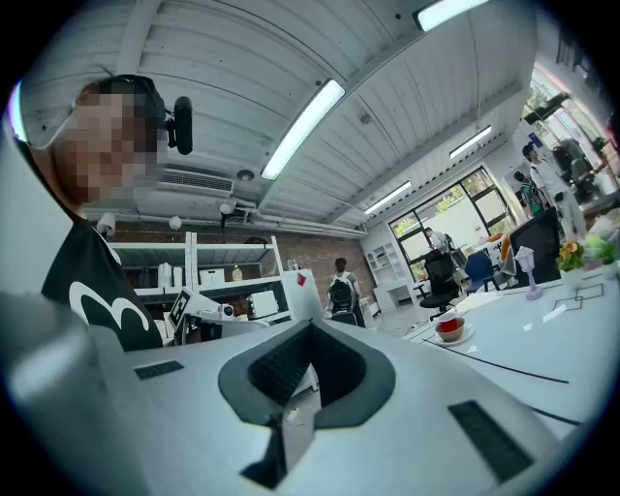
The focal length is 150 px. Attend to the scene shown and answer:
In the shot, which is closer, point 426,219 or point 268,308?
point 268,308

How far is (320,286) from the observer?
3023mm

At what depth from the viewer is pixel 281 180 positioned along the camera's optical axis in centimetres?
186.6

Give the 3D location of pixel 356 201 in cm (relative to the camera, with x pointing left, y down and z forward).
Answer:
(-102.6, -107.6, 314.3)

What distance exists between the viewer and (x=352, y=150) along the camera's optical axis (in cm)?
195.7

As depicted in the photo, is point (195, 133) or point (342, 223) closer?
point (195, 133)

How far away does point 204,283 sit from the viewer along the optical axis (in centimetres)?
120.8

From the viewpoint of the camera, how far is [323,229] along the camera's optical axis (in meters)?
3.453

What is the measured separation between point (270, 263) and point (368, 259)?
3.744 metres

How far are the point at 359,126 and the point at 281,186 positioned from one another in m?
1.464

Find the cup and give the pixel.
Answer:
(450,328)

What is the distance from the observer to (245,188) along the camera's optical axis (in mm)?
2047

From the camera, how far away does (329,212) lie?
3.606m

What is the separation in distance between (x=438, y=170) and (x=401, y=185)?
1.683m

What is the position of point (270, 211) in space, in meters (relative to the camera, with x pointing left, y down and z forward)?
(0.781, -0.727, 2.780)

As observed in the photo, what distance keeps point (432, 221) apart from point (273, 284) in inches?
175.70

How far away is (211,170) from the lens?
1.556 m

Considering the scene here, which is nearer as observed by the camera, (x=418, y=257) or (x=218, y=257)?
(x=218, y=257)
